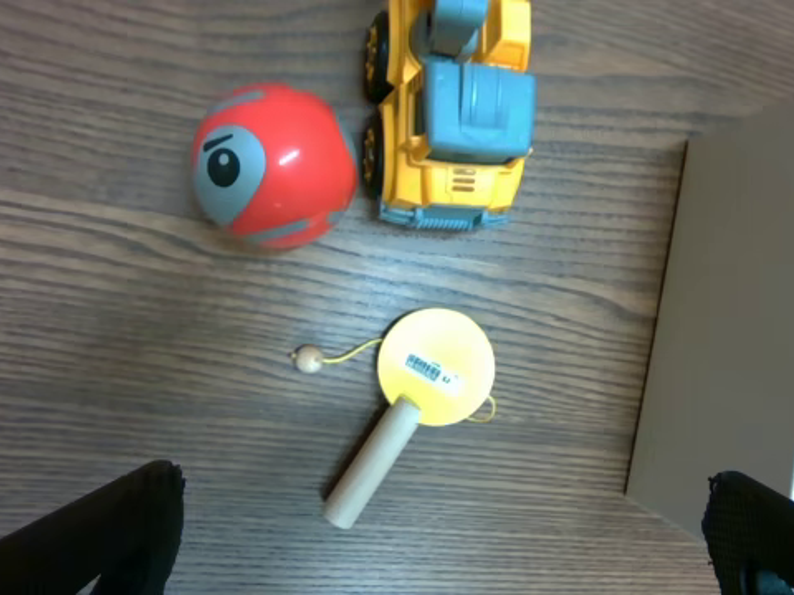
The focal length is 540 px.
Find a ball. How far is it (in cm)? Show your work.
Position in the image: (273, 157)
Opposite edges: (192, 166), (356, 166)
Size in the image = 356 − 192 = 164 px
Physical size ≈ 5.4 cm
Depth = focal length × physical size ÷ size in the image = 540 × 5.4 ÷ 164 = 17.8 cm
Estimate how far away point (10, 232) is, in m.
0.201
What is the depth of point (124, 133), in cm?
21.1
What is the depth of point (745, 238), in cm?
23.3
